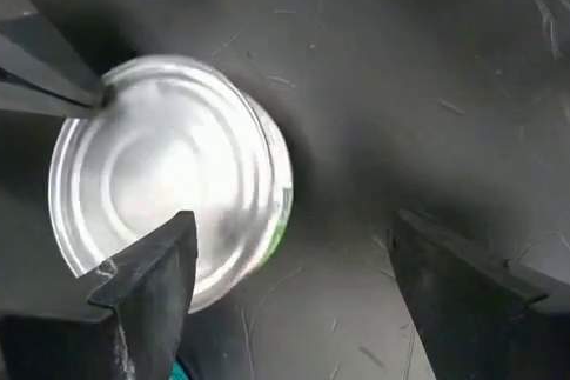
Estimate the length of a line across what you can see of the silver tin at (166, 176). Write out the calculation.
True span ~ 9.0 cm
Endpoints: (57, 143), (287, 214)
Apparent span = sqrt((287 - 57)**2 + (214 - 143)**2) = 241 px
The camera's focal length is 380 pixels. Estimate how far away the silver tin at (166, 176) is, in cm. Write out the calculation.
Depth = focal length * true span / apparent span = 380 * 9.0 / 241 = 14.2 cm
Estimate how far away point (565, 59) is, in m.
0.132
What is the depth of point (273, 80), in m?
0.157
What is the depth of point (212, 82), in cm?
12.9
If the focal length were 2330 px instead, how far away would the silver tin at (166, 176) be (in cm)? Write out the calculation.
Depth = focal length * true span / apparent span = 2330 * 9.0 / 241 = 87.0 cm
